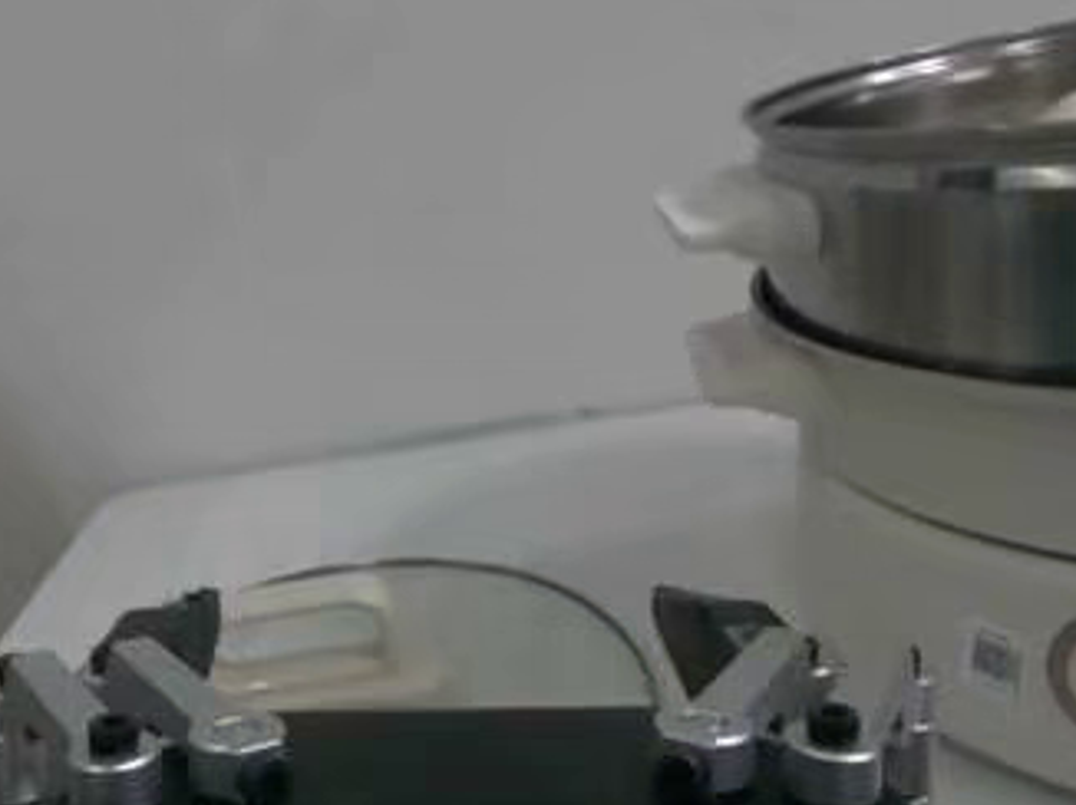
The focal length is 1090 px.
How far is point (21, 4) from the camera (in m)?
0.698
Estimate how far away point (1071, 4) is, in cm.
64.2
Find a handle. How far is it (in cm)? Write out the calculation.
Location: (737, 216)
Endpoints: (661, 214), (816, 214)
Span in pixels = 816 − 661 = 155 px
Physical span ≈ 5.5 cm
Depth = focal length × physical span ÷ span in pixels = 1090 × 5.5 ÷ 155 = 38.7 cm
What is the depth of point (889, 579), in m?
0.370
